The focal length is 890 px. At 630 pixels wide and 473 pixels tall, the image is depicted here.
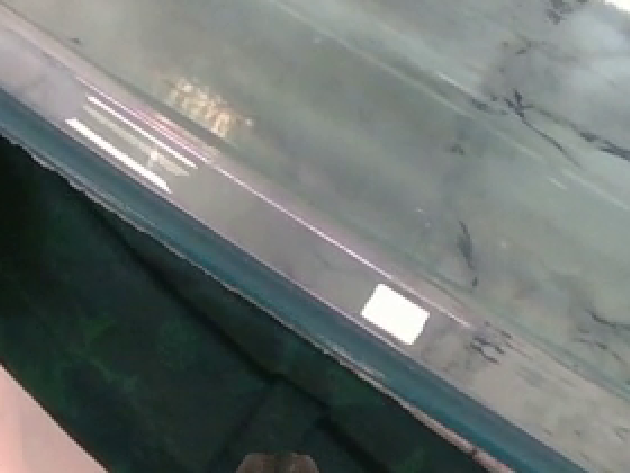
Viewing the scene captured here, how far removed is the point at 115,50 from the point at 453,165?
8.4 cm

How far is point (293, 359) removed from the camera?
0.202m

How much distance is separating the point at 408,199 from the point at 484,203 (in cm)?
1.6

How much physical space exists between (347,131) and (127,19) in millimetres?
59

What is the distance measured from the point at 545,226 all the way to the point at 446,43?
1.60 inches

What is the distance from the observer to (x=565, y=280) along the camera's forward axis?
0.177m

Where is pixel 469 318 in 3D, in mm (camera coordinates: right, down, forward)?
(33, 17, 186)

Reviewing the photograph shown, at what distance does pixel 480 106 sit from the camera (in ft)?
0.586

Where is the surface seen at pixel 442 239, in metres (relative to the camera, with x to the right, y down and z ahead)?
(0.027, 0.001, 0.186)

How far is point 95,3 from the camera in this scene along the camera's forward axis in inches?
8.29

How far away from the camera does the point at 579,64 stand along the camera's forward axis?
0.557 ft

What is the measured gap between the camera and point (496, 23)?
0.175 metres

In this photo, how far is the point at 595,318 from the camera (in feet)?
0.577

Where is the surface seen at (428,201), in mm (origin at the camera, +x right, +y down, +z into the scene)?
(24, -7, 186)

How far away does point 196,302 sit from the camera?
211 millimetres

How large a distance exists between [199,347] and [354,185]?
0.054m

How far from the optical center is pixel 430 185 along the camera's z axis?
0.185 m
